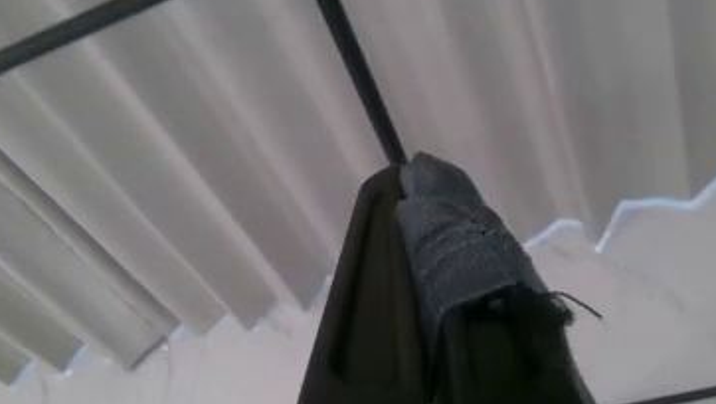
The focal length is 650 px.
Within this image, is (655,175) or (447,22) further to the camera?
(655,175)

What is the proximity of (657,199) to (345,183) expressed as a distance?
760mm

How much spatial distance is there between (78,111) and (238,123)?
1.088 feet

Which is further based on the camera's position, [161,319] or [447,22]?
[161,319]

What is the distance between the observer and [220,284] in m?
1.704

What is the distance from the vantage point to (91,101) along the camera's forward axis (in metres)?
1.329

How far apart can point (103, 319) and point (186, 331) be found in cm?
23.3

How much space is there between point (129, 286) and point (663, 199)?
55.15 inches

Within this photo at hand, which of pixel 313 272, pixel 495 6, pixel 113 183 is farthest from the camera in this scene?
pixel 313 272

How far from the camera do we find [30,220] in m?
1.584

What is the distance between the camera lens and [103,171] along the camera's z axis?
141.3cm

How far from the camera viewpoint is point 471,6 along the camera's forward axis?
122.3 centimetres

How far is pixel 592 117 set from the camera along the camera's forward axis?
1395 mm

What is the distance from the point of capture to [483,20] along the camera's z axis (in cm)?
124.5

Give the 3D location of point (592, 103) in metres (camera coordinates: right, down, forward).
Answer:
(0.502, -0.209, 1.375)

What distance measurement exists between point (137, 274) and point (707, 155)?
142.5 centimetres

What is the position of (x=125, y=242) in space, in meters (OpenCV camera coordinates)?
(-0.585, 0.103, 1.617)

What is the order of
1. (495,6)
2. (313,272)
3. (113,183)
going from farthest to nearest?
(313,272)
(113,183)
(495,6)

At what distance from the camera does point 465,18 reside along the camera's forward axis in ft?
4.064

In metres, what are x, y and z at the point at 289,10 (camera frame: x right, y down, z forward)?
(-0.128, -0.360, 1.212)

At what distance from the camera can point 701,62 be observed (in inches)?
51.13

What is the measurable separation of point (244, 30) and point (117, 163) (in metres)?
0.437
